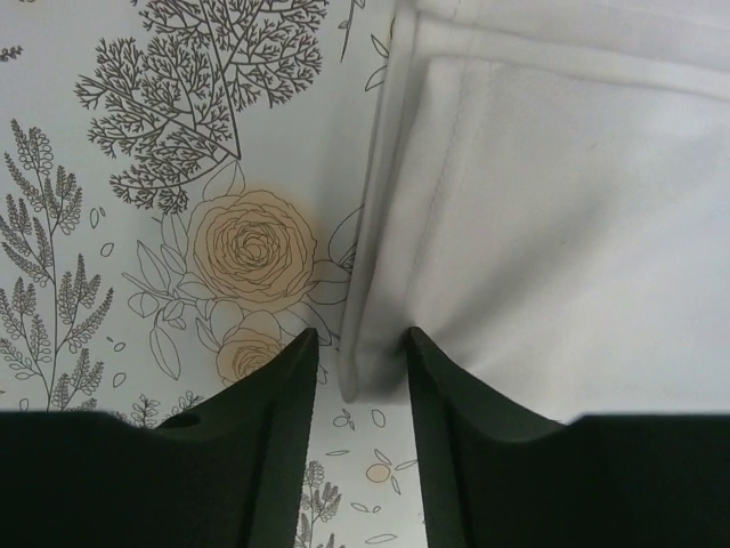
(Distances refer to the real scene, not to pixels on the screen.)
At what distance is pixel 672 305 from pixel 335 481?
5.43 inches

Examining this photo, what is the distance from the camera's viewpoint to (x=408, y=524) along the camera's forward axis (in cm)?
18.4

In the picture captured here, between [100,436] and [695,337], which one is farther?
[695,337]

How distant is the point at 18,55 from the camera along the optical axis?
0.121 metres

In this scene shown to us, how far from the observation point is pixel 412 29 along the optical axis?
0.122 m

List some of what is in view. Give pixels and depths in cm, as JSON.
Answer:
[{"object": "white shirt", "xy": [570, 228], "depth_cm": 13.9}]

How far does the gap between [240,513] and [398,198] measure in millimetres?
98

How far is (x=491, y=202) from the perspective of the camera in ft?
0.451

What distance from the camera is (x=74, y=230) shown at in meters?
0.138

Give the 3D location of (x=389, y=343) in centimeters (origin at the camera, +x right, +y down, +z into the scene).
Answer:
(0.8, 2.2, 15.2)

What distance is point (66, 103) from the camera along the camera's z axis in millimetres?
126

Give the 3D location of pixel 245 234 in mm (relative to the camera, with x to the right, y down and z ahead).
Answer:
(-37, -14, 140)

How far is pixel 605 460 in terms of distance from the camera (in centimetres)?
3.2

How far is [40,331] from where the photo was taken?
5.88 inches

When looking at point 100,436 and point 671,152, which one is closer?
point 100,436

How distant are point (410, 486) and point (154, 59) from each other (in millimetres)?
171

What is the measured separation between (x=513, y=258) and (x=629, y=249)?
3.7 cm

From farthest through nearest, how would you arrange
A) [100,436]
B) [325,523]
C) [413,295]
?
1. [325,523]
2. [413,295]
3. [100,436]
